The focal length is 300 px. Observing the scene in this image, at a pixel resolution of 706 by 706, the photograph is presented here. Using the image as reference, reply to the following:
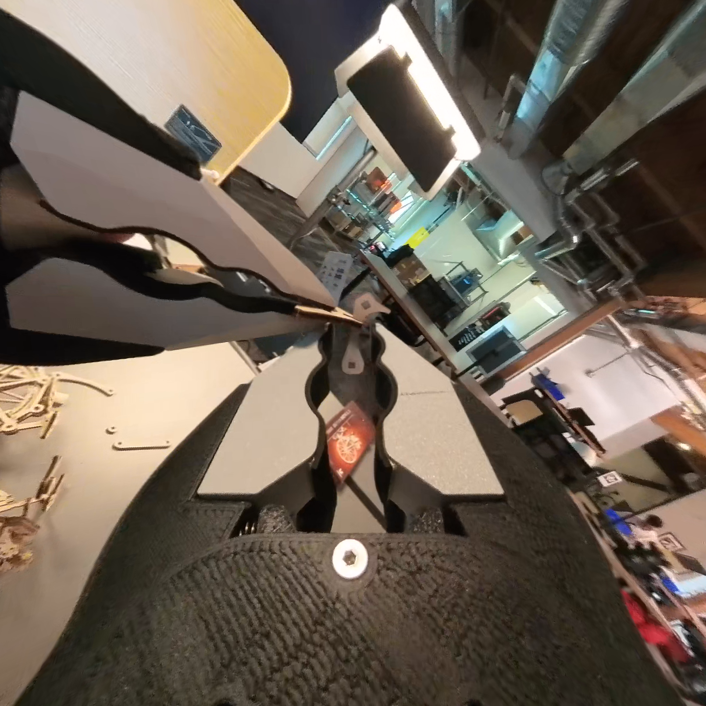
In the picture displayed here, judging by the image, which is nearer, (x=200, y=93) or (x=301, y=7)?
(x=200, y=93)

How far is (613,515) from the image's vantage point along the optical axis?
4.231m

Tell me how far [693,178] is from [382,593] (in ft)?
15.395

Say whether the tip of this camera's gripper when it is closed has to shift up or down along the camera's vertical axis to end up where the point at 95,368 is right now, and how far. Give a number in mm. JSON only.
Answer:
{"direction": "down", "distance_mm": 31}

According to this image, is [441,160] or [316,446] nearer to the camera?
[316,446]

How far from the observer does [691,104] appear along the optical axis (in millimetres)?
2539

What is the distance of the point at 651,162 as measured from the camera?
293.8cm

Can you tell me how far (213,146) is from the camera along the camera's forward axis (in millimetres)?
414

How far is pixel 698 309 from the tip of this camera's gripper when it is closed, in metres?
5.598

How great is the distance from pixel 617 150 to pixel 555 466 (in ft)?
10.771

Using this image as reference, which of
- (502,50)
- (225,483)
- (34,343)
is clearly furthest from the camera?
(502,50)

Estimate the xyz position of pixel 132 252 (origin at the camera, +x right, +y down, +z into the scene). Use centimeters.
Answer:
(-8.4, -3.8, 11.2)

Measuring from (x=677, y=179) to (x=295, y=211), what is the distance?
15.044 feet

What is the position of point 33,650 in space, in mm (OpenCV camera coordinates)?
(-218, 203, 202)

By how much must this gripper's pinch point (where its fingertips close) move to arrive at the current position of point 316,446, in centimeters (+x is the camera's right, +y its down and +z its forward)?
(-0.9, 3.7, -7.8)

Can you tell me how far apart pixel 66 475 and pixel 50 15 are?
0.552 metres

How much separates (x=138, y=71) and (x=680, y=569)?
22.222 ft

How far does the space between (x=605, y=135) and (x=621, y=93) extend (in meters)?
0.469

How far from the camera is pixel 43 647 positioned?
20.6cm

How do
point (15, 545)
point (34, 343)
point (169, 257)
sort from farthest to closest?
1. point (169, 257)
2. point (15, 545)
3. point (34, 343)

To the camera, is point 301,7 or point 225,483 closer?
point 225,483

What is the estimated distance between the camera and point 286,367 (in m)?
0.103

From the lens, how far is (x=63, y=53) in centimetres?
7.1

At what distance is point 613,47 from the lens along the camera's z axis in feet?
9.013

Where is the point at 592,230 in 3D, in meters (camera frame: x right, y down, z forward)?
(3.184, -1.625, 3.937)

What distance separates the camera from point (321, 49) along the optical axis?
5.192 feet

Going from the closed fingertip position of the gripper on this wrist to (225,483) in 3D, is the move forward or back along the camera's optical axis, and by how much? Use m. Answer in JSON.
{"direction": "back", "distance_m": 0.087}
